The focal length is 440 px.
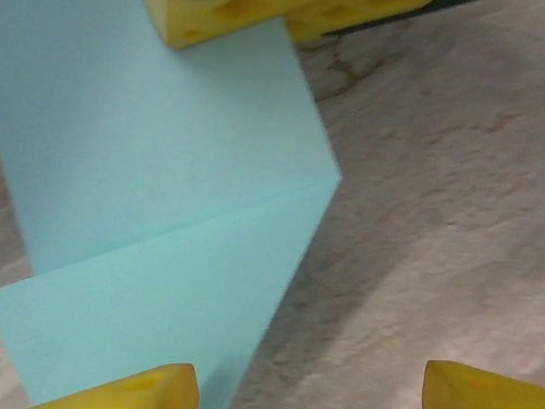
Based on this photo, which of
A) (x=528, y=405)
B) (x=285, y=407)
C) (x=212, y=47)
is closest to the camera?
(x=528, y=405)

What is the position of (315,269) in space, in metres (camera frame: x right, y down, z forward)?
(0.013, 0.020, 0.134)

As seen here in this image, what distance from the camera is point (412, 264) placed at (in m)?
0.134

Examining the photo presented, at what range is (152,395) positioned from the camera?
0.076 meters

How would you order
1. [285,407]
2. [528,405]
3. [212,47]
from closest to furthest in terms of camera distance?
[528,405] → [212,47] → [285,407]

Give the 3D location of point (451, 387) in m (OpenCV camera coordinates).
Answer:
(0.032, 0.033, 0.074)

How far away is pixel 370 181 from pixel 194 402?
0.082 metres

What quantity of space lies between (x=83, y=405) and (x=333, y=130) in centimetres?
10.1

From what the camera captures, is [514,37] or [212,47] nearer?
[212,47]

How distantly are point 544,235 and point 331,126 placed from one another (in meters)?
0.077

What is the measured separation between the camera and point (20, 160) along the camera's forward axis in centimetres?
13.7

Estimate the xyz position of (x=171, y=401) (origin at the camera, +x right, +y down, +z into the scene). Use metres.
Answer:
(-0.018, 0.036, 0.078)

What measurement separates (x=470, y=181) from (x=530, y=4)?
2.52 inches

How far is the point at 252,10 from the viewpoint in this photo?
0.251 ft

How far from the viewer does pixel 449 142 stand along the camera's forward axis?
138 mm

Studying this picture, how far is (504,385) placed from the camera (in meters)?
0.074

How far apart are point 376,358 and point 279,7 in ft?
0.340

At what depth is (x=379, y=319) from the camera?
132 mm

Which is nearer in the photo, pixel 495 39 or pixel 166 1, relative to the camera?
pixel 166 1

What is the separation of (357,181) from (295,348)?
5.6cm

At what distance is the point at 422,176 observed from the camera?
0.449 ft

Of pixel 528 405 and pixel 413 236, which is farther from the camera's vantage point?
pixel 413 236

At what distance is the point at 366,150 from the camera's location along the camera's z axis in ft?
0.453
